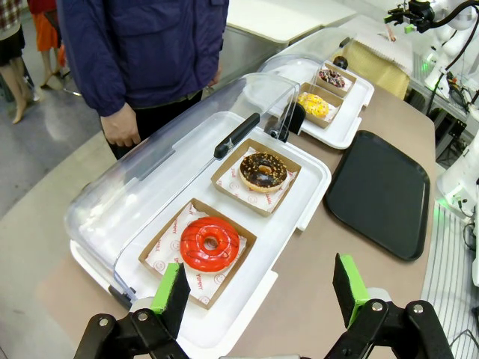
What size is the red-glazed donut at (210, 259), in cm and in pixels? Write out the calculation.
Actual span ~ 9.1 cm
Opposite edges: (180, 244), (239, 244)
Apparent span = 239 - 180 = 59 px
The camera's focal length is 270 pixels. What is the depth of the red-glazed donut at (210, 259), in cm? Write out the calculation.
Depth = focal length * actual span / apparent span = 270 * 9.1 / 59 = 41.6 cm
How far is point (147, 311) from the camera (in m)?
0.093
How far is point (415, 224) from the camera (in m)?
0.545
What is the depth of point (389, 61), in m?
1.209
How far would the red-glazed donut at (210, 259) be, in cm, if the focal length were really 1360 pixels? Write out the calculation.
Depth = focal length * actual span / apparent span = 1360 * 9.1 / 59 = 209.8 cm
